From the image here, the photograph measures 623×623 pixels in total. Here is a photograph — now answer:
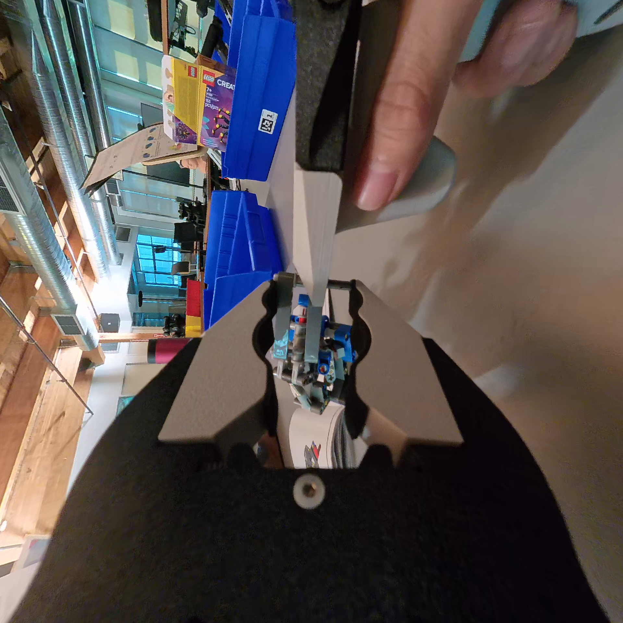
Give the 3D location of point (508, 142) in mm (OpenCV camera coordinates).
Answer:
(95, -81, 125)

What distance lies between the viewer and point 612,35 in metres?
0.095

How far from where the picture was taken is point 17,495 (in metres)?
4.205

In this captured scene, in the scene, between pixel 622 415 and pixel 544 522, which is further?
pixel 622 415

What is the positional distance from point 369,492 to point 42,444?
23.681 feet

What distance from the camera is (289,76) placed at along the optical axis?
1.531 ft

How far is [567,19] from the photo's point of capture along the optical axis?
0.078m

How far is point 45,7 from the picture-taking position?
3.689m

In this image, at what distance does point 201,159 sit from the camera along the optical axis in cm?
348.1

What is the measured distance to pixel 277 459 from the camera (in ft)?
1.290

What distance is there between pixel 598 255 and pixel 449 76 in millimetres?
85

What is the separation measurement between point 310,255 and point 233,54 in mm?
728

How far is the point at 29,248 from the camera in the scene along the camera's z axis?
347.4 cm

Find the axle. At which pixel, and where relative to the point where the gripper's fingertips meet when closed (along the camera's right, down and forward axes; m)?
[340,285], offset (0.015, 0.001, -0.018)

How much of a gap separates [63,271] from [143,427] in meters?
5.520

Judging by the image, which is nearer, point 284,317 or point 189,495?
point 189,495

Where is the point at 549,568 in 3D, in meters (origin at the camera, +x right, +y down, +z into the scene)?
(0.040, 0.043, 0.044)
